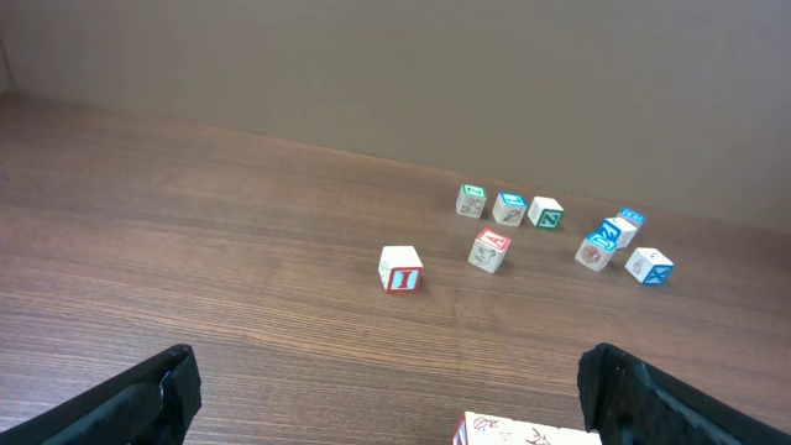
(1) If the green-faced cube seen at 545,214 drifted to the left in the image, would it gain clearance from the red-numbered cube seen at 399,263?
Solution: no
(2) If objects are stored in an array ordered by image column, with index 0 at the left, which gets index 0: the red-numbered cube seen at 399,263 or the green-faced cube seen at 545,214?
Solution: the red-numbered cube
